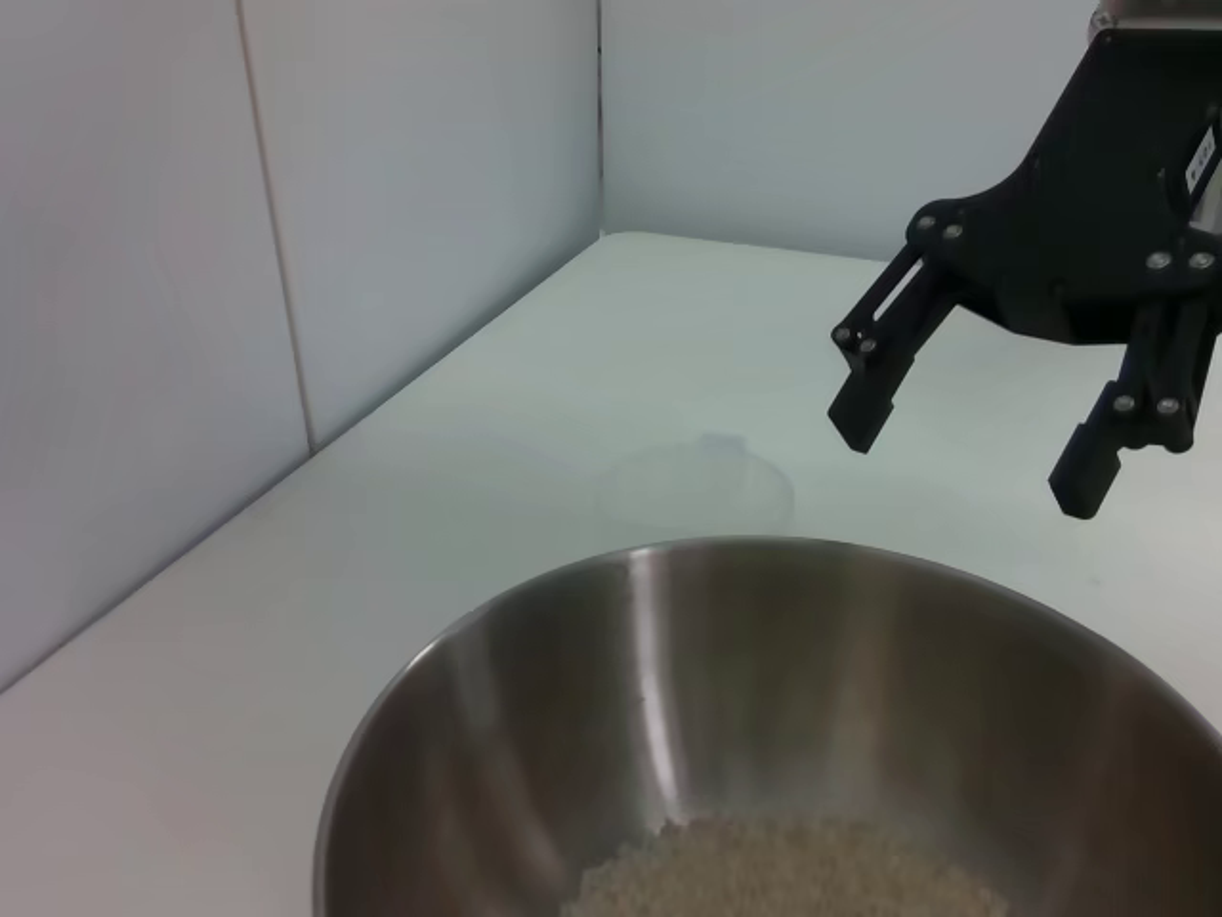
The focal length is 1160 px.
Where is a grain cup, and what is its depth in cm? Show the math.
Location: (695, 490)
Endpoints: (601, 490), (790, 481)
Size in the image = √((790 − 601)² + (490 − 481)²) = 189 px
Real size ≈ 9.2 cm
Distance = focal length × real size ÷ size in the image = 1160 × 9.2 ÷ 189 = 56.5 cm
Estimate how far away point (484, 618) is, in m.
0.343
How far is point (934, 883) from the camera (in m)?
0.352
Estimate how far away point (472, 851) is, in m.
0.333
